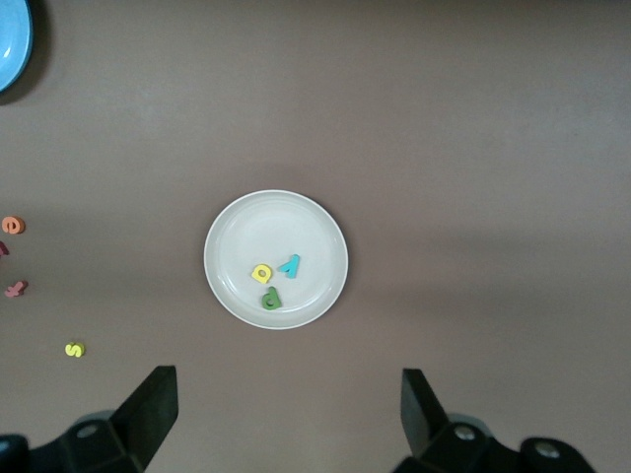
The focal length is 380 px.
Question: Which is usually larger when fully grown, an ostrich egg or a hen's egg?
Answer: An ostrich egg

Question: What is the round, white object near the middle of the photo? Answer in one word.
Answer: Plate

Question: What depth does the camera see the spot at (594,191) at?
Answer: 515 millimeters

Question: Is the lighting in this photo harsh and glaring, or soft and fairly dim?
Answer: Soft and fairly dim

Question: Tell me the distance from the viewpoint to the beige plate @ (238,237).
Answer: 536 millimeters

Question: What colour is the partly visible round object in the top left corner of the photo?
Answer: It is blue.

